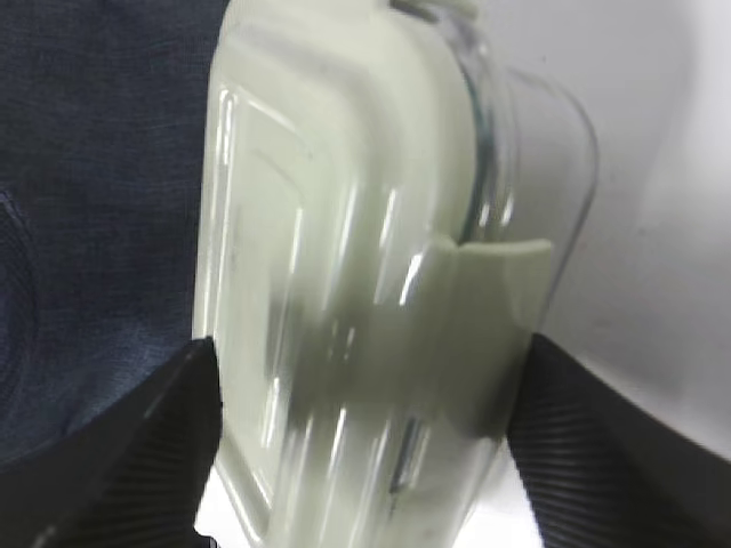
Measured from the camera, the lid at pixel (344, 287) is 0.105 m away.
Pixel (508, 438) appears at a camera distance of 0.120 m.
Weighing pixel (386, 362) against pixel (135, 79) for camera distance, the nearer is pixel (386, 362).
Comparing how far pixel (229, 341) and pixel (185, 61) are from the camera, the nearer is pixel (229, 341).
